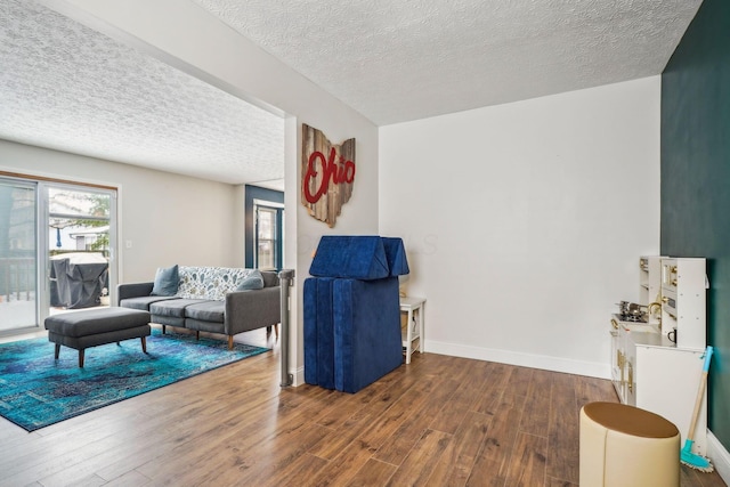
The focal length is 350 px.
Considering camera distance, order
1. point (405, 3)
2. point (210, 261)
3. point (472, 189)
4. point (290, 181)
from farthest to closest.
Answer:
point (210, 261)
point (472, 189)
point (290, 181)
point (405, 3)

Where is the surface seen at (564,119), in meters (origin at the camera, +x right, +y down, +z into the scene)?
(1.92, -1.20, 3.42)

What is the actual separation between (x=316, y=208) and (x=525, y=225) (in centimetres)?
210

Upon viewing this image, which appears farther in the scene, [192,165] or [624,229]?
[192,165]

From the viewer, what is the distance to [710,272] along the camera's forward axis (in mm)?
2057

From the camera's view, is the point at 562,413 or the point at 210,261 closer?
the point at 562,413

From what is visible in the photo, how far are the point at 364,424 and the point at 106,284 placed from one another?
18.6ft

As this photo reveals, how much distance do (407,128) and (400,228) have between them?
1.20 meters

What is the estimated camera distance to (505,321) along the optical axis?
3.67m

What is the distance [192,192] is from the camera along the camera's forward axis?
289 inches

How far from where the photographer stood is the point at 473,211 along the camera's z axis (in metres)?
3.84

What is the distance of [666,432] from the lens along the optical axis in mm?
1429

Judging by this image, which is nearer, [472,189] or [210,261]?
[472,189]

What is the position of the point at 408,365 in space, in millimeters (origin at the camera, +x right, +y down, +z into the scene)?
(448, 1245, 3617)

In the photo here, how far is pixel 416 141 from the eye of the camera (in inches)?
164

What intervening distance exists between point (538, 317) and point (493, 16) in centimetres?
268

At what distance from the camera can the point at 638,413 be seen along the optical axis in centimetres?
160

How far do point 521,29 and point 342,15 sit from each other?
1.23m

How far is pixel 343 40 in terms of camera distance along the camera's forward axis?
260 centimetres

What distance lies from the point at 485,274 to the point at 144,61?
12.0 feet

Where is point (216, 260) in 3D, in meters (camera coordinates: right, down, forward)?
(-3.29, 0.38, 7.85)

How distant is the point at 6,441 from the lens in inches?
85.1

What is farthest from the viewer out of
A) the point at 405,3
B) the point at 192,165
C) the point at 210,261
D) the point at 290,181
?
the point at 210,261
